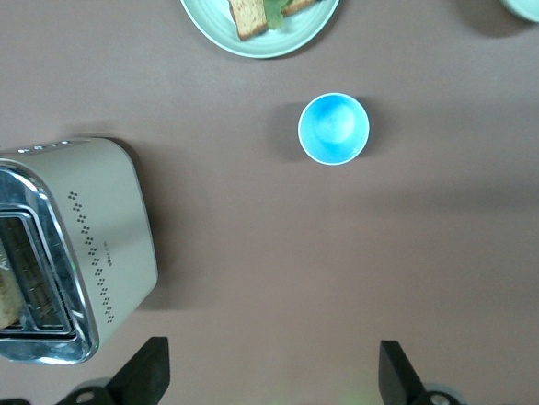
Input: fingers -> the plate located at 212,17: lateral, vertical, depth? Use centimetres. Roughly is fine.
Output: Roughly 9 cm to the left, 29 cm up and 29 cm forward.
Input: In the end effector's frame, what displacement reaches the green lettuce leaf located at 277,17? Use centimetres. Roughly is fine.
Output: Using the gripper's own axes, the move from the fingertips to the green lettuce leaf located at 277,17 is 1 cm to the left, 27 cm up and 26 cm forward.
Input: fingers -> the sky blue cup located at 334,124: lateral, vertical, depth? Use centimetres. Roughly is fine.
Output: Roughly 6 cm to the right, 17 cm up and 31 cm forward.
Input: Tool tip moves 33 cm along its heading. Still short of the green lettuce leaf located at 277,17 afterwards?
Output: No
